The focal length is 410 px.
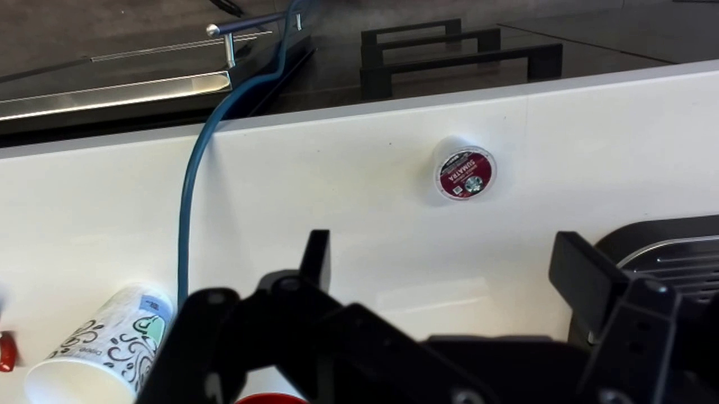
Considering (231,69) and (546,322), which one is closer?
(231,69)

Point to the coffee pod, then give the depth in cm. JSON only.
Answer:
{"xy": [465, 173], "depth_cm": 32.7}

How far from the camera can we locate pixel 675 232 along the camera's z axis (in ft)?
1.257

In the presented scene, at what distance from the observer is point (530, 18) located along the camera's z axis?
1.071 metres

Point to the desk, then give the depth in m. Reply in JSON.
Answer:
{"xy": [336, 185], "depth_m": 0.380}

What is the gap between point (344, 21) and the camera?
1.080 metres

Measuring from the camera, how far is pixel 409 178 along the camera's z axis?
377mm

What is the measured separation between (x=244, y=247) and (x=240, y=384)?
12.36 inches

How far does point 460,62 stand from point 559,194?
174 millimetres

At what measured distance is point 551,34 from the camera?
0.705 metres

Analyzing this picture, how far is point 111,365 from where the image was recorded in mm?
338

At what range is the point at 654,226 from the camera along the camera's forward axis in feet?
1.290

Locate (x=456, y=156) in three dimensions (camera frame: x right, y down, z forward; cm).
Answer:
(7.3, -3.7, 32.0)

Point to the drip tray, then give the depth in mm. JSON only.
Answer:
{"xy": [680, 252], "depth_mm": 376}

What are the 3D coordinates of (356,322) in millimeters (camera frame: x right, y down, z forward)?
(-1, 27, 92)

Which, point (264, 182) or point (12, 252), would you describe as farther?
point (12, 252)

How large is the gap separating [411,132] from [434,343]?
0.280 m

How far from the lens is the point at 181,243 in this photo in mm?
360

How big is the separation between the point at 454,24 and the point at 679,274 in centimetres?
63.3

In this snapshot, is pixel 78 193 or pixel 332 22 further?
pixel 332 22
